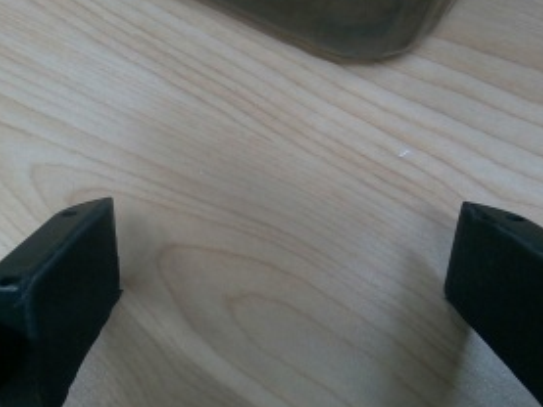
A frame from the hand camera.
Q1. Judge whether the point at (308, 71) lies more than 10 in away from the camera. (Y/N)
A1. N

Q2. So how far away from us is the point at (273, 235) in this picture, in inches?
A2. approx. 4.2 in

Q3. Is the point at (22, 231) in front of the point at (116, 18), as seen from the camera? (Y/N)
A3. Y

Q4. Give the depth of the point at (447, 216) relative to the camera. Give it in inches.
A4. approx. 4.5 in

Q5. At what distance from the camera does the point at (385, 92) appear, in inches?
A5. approx. 5.2 in

